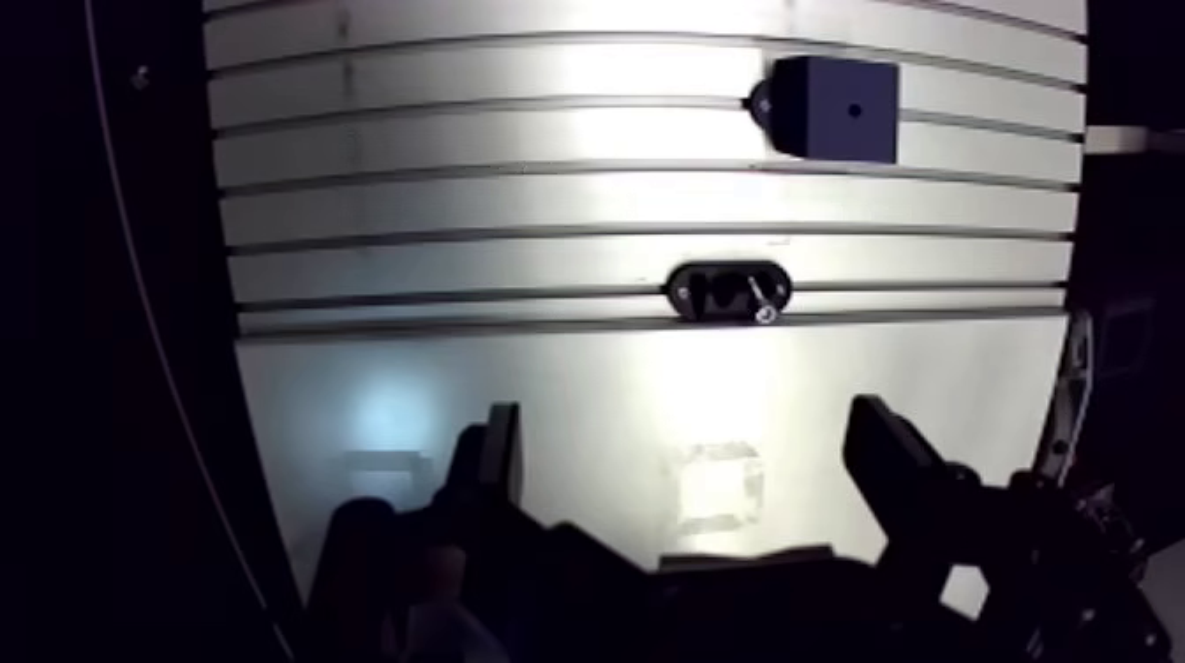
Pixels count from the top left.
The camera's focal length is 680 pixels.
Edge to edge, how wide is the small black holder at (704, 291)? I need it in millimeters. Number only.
46
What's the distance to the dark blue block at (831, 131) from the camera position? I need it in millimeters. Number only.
430
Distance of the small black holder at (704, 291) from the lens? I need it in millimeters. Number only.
527
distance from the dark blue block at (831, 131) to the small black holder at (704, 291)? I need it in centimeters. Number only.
16
